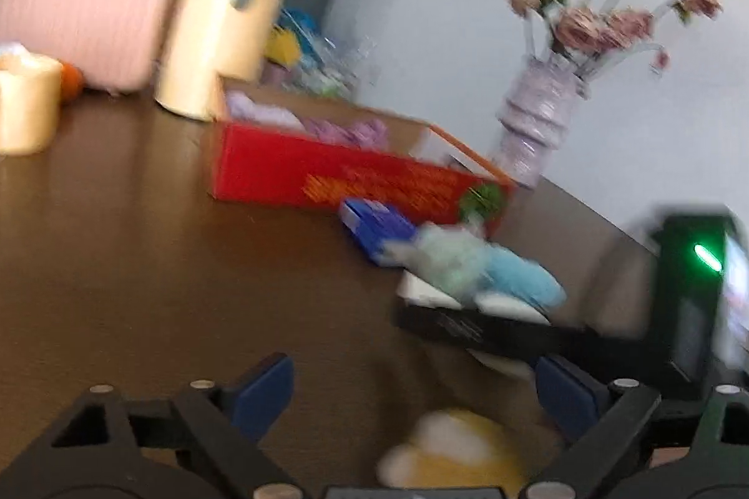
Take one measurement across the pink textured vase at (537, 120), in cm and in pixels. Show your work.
Actual size ≈ 13.3 cm
Endpoints: (504, 103), (565, 134)
Size in pixels = √((565 − 504)² + (134 − 103)²) = 68 px
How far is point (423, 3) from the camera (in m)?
1.78
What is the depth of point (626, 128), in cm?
91.3
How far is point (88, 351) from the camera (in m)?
0.19
